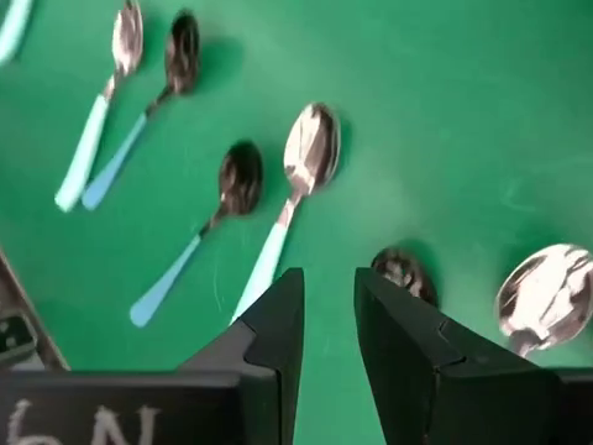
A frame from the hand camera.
<question>How much distance separates the camera from the spot at pixel (353, 25) in m?</question>
<answer>0.254 m.</answer>
<question>Work out how far the spot at pixel (444, 392) is from the camera's viewpoint. [m]</question>
<answer>0.058 m.</answer>
<question>Work out how far the spot at pixel (353, 25) is from the spot at pixel (444, 392). [m]</question>
<answer>0.247 m.</answer>
